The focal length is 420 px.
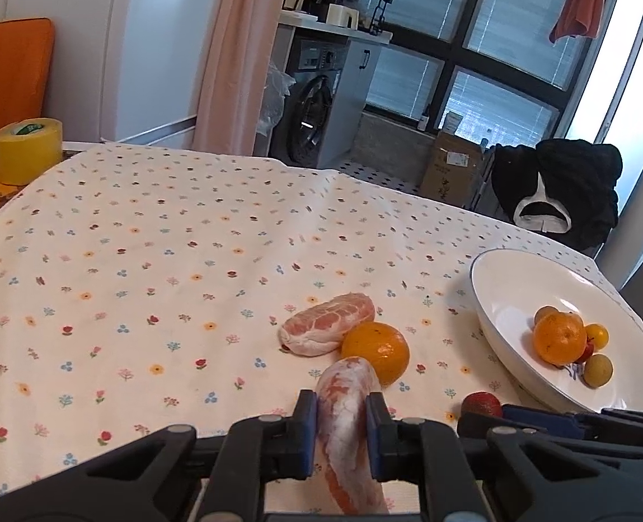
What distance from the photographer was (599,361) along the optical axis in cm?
26.8

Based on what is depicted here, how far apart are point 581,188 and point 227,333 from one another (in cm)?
115.5

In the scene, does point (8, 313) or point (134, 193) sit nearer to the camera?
point (8, 313)

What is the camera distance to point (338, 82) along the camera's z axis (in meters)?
2.022

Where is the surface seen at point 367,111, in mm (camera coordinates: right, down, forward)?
(300, -1027, 2709)

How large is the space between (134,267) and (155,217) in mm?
75

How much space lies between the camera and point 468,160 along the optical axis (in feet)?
7.597

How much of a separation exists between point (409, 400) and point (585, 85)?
256.6 centimetres

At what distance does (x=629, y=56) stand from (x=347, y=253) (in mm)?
1937

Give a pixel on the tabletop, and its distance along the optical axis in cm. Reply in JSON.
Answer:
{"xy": [124, 276], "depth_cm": 26.4}

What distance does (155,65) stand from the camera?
849 millimetres

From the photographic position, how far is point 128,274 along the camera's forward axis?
26.7 cm

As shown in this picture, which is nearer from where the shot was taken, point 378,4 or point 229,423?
point 229,423

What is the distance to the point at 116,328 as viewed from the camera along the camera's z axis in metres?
0.225

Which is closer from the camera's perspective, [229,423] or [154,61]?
[229,423]

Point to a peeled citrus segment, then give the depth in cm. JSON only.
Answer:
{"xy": [348, 433], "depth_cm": 12.6}

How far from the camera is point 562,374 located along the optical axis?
0.278 meters

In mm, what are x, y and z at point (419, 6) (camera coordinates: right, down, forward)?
(617, -1712, 2352)

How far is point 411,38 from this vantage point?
2449 millimetres
